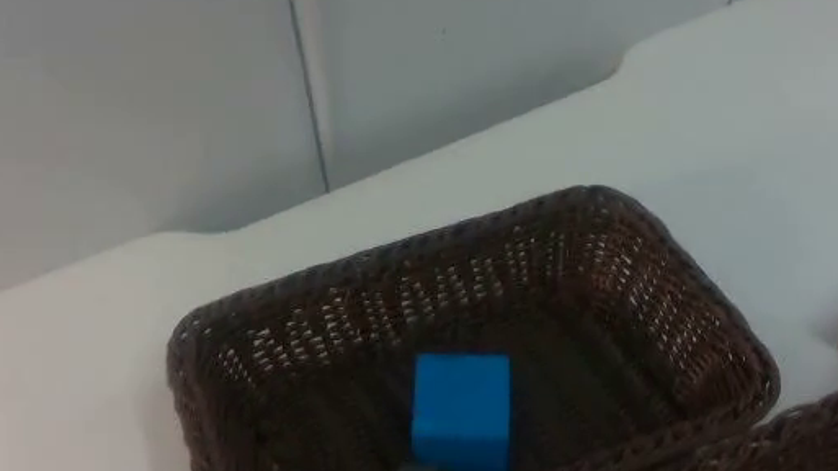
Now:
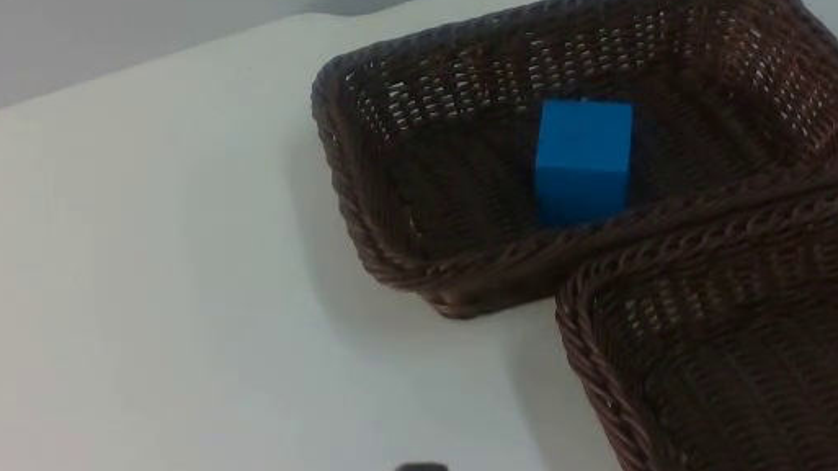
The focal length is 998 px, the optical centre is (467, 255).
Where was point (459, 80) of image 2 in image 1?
[329, 322]
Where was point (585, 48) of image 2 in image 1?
[458, 279]
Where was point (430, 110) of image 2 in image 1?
[299, 353]
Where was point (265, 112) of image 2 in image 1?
[119, 353]
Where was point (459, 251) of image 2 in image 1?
out of view
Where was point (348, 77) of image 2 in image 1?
[207, 332]
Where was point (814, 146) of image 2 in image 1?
[692, 381]
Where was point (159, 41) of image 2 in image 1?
[0, 275]
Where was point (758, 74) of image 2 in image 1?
[632, 300]
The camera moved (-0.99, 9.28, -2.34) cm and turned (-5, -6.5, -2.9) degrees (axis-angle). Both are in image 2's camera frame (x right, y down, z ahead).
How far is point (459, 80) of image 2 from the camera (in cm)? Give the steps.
In image 1: (329, 322)
Lens distortion: small
Without the rotation = (329, 322) rotated by (5, 6.5, 2.9) degrees = (442, 230)
Disparity in y = 230 - 80 = 150 px
Pixels from centre = 230 - 255 = -25 px
Depth = (focal length * move down - pixels from centre * move ahead) / disparity = (998 * 9.28 - (-25) * (-2.34)) / 150 = (9261.44 - 58.5) / 150 = 9202.94 / 150 = 61.4 cm
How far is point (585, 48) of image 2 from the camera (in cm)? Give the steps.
In image 1: (458, 279)
Lens distortion: small
Without the rotation = (458, 279) rotated by (5, 6.5, 2.9) degrees = (573, 194)
Disparity in y = 194 - 48 = 146 px
Pixels from centre = 194 - 255 = -61 px
Depth = (focal length * move down - pixels from centre * move ahead) / disparity = (998 * 9.28 - (-61) * (-2.34)) / 146 = (9261.44 - 142.74) / 146 = 9118.7 / 146 = 62.5 cm
